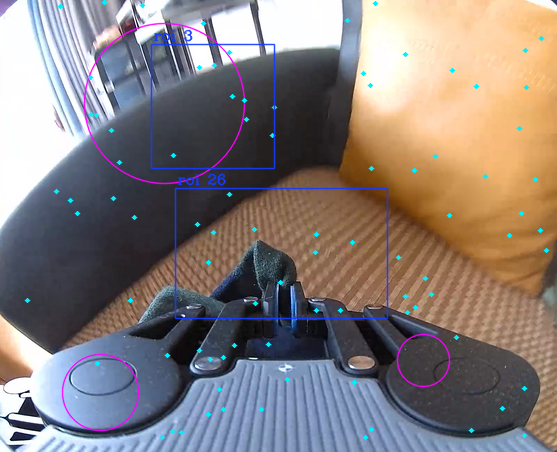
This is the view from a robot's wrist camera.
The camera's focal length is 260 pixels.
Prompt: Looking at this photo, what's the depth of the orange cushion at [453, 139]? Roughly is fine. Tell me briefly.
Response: 239 millimetres or so.

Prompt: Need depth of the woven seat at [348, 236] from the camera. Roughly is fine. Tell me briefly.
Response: Depth: 363 millimetres.

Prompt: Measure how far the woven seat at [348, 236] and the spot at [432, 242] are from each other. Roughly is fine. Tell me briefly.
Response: That's roughly 127 millimetres.

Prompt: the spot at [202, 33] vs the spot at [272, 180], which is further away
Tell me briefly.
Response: That's the spot at [202, 33].

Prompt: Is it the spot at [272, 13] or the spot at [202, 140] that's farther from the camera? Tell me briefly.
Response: Farther: the spot at [272, 13]

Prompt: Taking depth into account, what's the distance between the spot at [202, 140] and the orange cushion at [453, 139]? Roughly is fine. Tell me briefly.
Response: It's about 355 millimetres.

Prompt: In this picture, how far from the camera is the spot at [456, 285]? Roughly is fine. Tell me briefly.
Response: The camera is 277 millimetres from the spot at [456, 285].

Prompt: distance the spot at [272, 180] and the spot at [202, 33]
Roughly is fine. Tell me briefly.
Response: I get 851 millimetres.

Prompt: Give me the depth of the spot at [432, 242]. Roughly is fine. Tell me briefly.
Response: It's 330 millimetres away.

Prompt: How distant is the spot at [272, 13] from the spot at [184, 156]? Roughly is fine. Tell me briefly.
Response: Around 619 millimetres.

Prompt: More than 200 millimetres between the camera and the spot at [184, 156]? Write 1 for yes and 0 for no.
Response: 1

